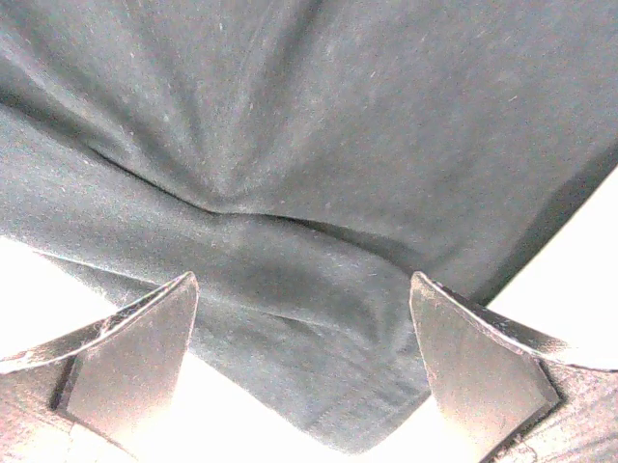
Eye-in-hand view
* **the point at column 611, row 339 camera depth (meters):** 0.143
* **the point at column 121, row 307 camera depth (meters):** 0.199
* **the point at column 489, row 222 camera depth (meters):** 0.176
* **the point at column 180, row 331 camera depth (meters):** 0.128
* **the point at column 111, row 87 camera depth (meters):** 0.157
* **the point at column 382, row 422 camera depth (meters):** 0.234
